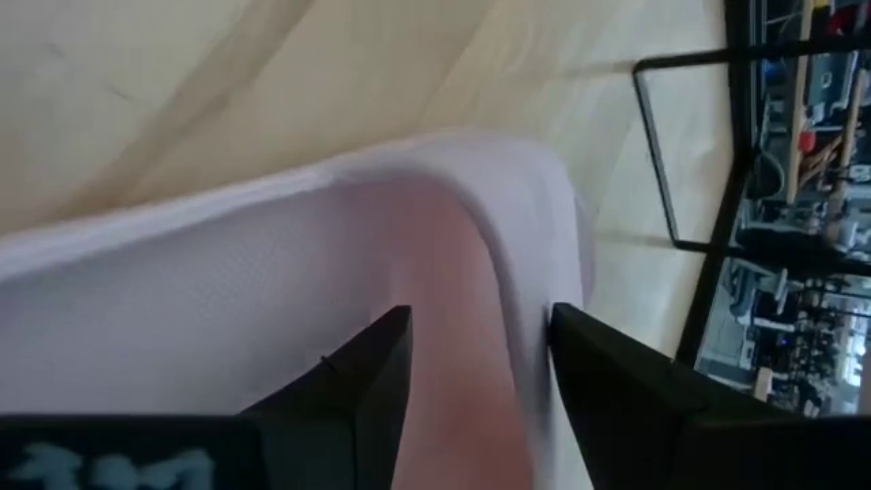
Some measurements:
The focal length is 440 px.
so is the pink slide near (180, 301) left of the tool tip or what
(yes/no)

Yes.

